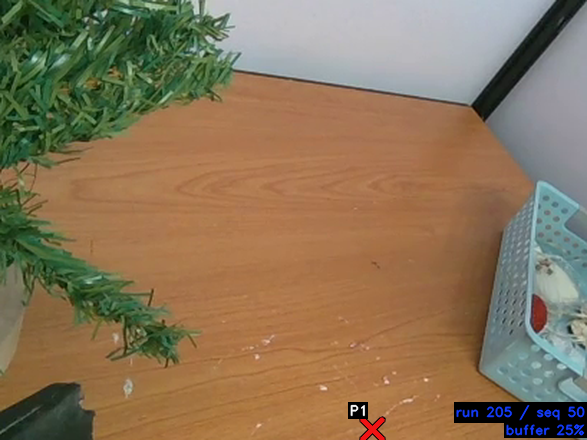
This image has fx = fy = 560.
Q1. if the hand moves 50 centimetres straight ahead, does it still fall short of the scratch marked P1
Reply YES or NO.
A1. NO

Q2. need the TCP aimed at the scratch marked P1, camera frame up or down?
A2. down

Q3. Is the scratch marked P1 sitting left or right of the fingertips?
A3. right

